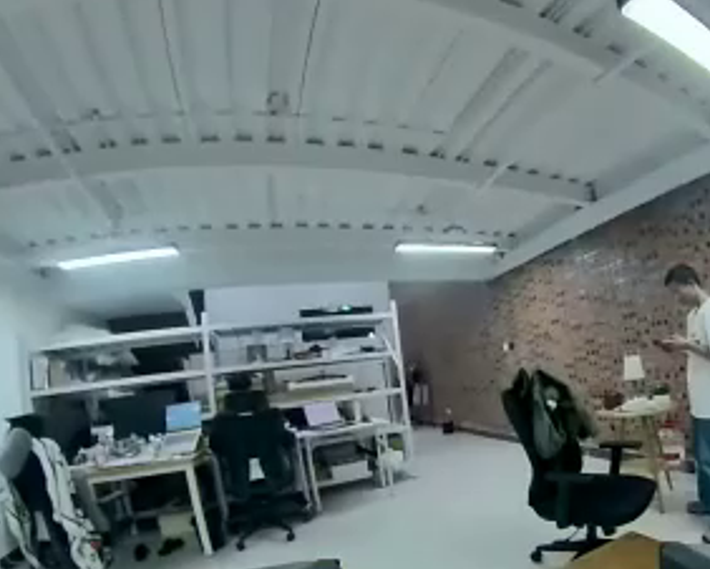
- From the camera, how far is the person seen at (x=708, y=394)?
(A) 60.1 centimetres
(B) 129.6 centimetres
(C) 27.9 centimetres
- B
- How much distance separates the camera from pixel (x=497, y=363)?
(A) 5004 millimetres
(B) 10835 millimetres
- A
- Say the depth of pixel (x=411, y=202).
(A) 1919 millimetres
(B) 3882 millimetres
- B
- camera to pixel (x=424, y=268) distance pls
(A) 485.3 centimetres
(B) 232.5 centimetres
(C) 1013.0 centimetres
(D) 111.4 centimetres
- A
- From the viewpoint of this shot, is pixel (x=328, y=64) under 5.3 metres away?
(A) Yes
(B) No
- A
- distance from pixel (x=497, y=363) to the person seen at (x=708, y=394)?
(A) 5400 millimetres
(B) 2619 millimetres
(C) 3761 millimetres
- C
